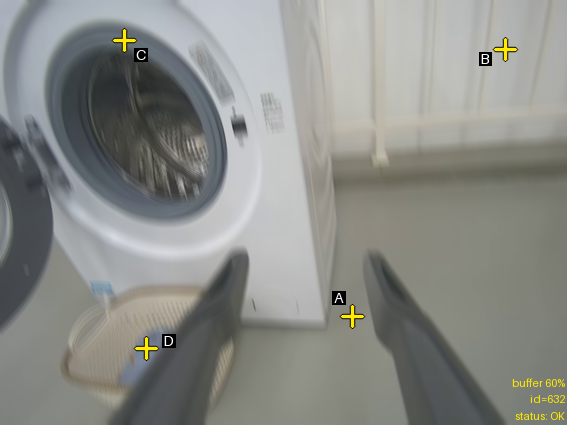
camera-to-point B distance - 99.4 centimetres
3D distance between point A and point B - 109.2 centimetres
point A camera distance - 66.6 centimetres
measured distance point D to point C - 54.9 centimetres
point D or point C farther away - Point D
